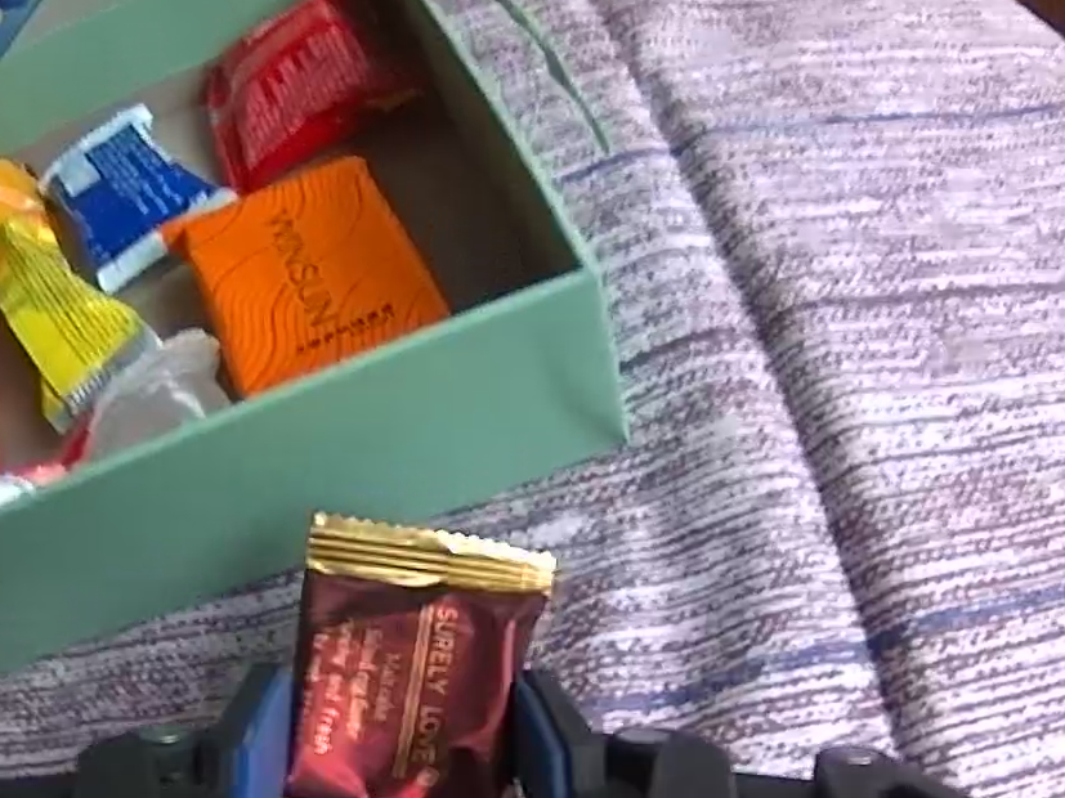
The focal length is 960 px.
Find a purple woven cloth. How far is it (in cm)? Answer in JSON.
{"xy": [998, 474], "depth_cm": 18.5}
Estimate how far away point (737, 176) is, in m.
0.253
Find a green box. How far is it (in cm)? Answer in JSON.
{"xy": [511, 393], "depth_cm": 19.7}
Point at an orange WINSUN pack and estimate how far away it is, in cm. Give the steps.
Location: (312, 276)
Edges: (208, 312), (405, 231)
Size in the image = √((405 − 208)² + (312 − 231)²) = 213 px
Physical size ≈ 5.7 cm
Depth = focal length × physical size ÷ size in the image = 960 × 5.7 ÷ 213 = 25.7 cm
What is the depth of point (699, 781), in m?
0.083
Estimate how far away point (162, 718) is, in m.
0.216
